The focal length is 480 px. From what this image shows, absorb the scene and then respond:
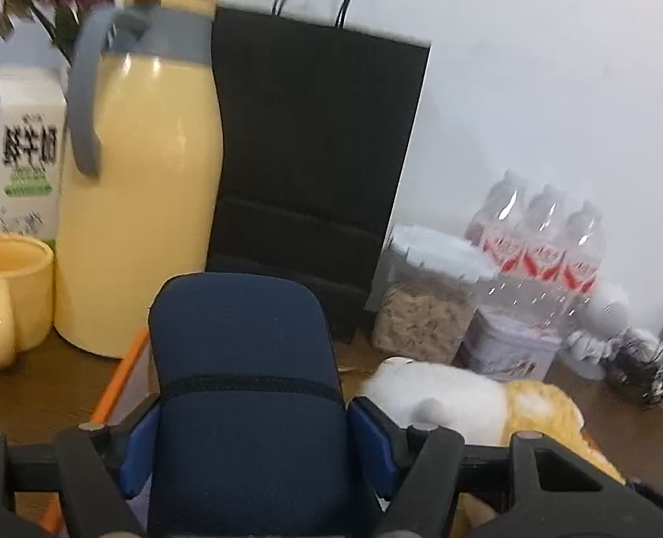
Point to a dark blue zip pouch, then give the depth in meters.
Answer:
[242,366], 0.140 meters

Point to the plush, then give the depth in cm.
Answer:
(469, 401), 19.2 cm

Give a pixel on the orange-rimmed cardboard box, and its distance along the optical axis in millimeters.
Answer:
(117, 379), 243 millimeters

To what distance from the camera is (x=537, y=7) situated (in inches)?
20.47

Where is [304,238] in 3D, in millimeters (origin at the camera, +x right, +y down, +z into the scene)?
(-28, -31, 498)

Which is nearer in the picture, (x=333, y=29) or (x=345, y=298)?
(x=333, y=29)

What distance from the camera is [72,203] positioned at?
339 mm

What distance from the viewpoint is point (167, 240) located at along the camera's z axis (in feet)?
1.215

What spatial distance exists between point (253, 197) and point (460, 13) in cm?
35.1

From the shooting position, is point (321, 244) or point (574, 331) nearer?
point (321, 244)

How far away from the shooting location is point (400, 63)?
0.439 metres

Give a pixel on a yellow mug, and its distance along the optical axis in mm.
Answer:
(2, 295), 291 mm

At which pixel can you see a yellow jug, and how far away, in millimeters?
(143, 180), 339 millimeters

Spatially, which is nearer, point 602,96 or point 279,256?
point 279,256

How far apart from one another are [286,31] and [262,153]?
0.130 metres

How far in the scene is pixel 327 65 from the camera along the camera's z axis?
1.471ft

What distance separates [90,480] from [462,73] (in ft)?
1.954

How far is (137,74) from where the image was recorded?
32.2cm

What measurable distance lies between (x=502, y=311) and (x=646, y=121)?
1.204 ft

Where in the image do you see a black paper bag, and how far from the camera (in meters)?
(309, 167), 0.479 meters

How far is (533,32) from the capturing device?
0.531 meters

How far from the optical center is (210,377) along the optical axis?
0.134m

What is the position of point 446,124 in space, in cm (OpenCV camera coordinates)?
(14.8, -18.1, 57.3)
